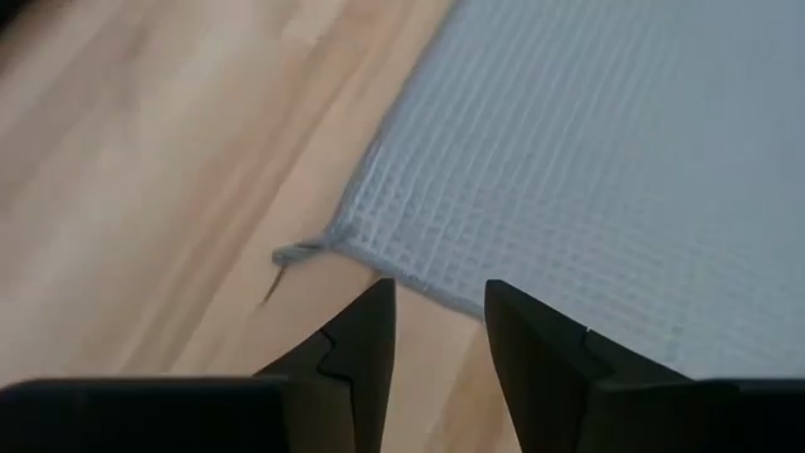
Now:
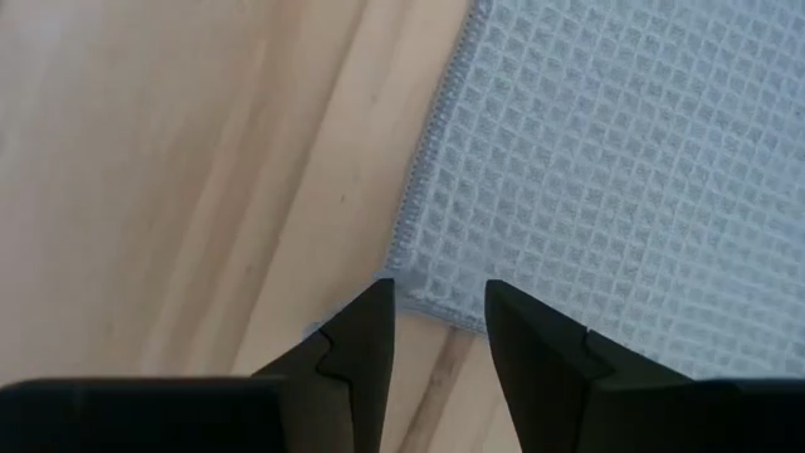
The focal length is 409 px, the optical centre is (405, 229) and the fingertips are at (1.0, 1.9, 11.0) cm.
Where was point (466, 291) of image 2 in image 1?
[382, 240]
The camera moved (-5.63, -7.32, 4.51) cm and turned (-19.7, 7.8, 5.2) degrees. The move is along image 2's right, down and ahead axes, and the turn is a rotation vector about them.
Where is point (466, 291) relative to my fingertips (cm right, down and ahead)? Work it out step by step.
In image 1: (382, 240)
Lens distortion: small
Corrected for the turn = (382, 240) rotated by (19.7, -7.8, -5.2) degrees = (317, 99)
Parallax in y = 99 - 291 = -192 px
Pixels from centre = 99 - 229 = -130 px
Depth = (focal length · move down - pixels from centre · move ahead) / parallax = (409 · (-7.32) - (-130) · 4.51) / (-192) = (-2993.88 - (-586.3)) / (-192) = -2407.58 / (-192) = 12.5 cm
Right of the camera = (x - centre x) · depth / focal length = (466 - 405) · 12.5 / 409 = 1.9 cm
Down from the camera = (y - centre y) · depth / focal length = (291 - 229) · 12.5 / 409 = 1.9 cm
Offset = (right, down, depth) - fingertips = (1.9, 1.9, 12.5) - (1.0, 1.9, 11.0) = (0.9, 0.0, 1.5) cm
Between the fingers? maybe
